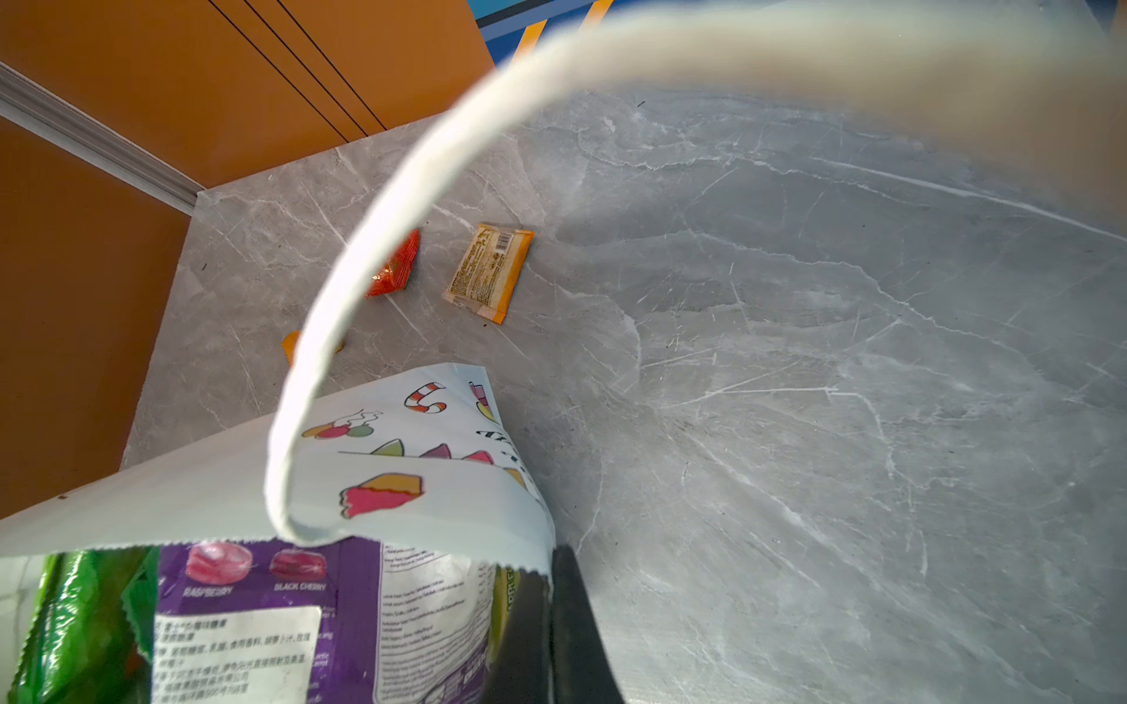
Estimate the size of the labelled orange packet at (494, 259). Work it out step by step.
Physical span ~ 9.5 cm
Opposite edges: (472, 309), (509, 228)
Span in pixels = sqrt((509 - 472)**2 + (309 - 228)**2) = 89 px
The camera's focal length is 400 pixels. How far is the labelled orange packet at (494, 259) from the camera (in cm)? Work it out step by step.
Distance = focal length * physical span / span in pixels = 400 * 9.5 / 89 = 42.7 cm
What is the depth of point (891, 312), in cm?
32.3
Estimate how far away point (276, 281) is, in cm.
56.7
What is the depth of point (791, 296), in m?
0.35
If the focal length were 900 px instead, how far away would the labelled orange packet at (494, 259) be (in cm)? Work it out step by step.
Distance = focal length * physical span / span in pixels = 900 * 9.5 / 89 = 96.1 cm
